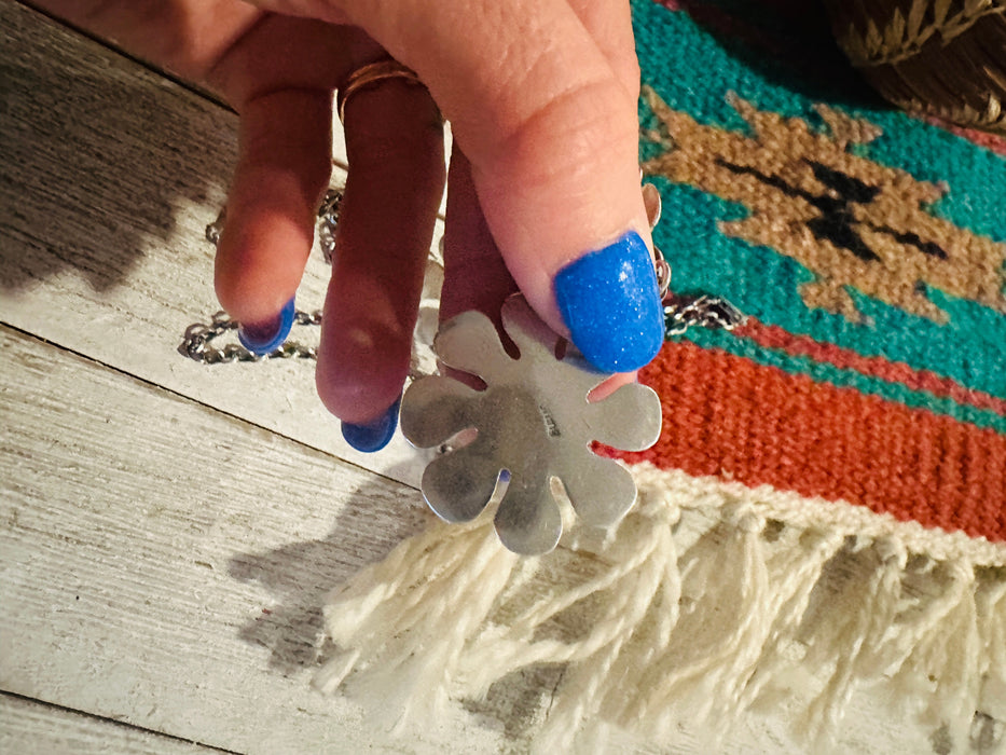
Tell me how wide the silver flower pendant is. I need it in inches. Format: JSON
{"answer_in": 1.5}

